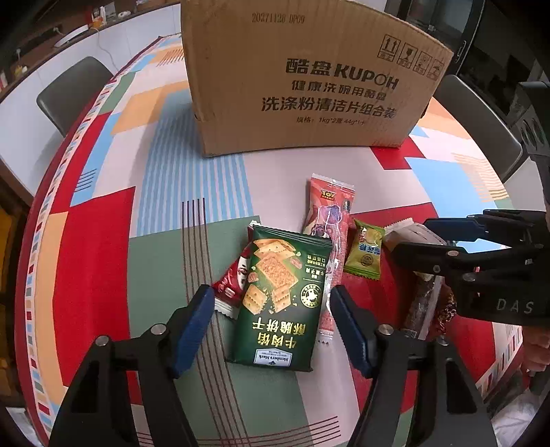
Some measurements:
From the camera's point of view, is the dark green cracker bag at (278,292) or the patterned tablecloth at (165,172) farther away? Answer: patterned tablecloth
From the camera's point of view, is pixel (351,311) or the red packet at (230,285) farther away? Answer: red packet at (230,285)
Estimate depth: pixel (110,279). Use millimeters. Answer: 129
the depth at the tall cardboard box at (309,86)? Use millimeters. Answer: 131
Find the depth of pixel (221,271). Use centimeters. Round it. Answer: 14
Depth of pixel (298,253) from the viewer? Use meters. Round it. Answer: 0.12
